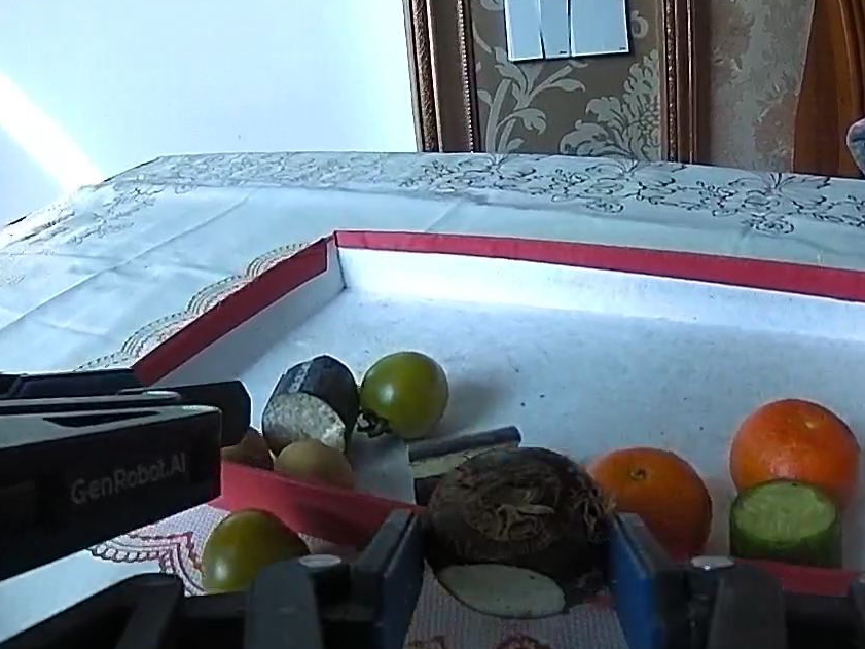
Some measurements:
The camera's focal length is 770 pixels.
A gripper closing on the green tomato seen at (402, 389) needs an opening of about 3.3cm.
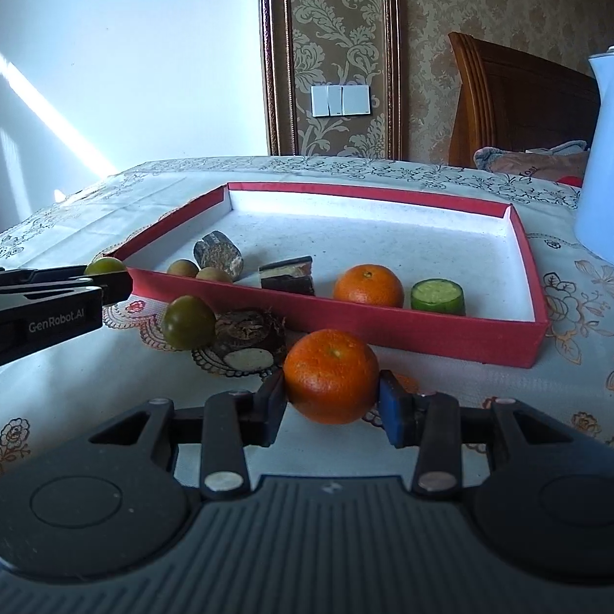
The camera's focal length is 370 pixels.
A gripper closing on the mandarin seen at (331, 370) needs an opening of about 3.5cm.
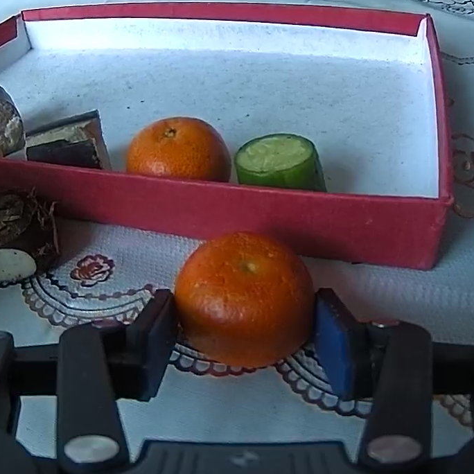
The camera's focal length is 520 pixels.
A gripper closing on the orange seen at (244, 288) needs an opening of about 3.6cm.
